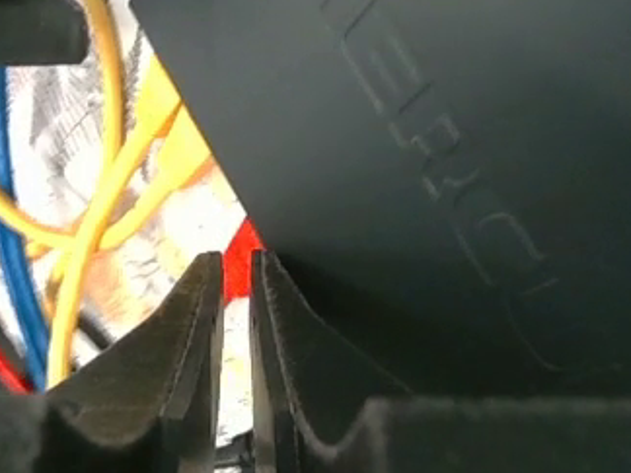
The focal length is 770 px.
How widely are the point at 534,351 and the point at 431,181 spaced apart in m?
0.027

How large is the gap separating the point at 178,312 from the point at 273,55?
0.151 feet

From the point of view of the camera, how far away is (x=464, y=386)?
0.122m

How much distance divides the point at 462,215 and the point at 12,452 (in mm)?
82

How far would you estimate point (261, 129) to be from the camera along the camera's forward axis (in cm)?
13.7

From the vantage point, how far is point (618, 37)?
0.086 meters

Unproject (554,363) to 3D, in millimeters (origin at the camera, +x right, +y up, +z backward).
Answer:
(32, -17, -109)

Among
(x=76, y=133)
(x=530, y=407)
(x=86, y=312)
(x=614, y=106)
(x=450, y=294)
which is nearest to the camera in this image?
(x=530, y=407)

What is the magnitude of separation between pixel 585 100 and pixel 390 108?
0.030 metres

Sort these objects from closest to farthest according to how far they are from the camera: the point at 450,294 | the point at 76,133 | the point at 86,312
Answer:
1. the point at 450,294
2. the point at 76,133
3. the point at 86,312

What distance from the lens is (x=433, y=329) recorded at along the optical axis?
0.403ft

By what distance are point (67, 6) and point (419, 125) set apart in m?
0.095

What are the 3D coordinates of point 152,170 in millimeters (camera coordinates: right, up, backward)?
(-48, 20, -223)

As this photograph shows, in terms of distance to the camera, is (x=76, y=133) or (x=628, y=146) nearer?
(x=628, y=146)

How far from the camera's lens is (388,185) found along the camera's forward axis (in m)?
0.119

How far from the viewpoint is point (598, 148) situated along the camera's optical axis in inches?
3.65

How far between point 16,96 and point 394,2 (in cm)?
21.8

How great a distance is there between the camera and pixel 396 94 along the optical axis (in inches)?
4.38

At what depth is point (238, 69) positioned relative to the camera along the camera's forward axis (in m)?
0.136

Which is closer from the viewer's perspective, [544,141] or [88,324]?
[544,141]

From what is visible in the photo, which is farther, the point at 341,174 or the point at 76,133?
the point at 76,133

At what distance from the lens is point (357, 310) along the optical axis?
5.30 inches

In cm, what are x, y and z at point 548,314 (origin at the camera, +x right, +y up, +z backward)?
(3.1, -1.0, -10.6)
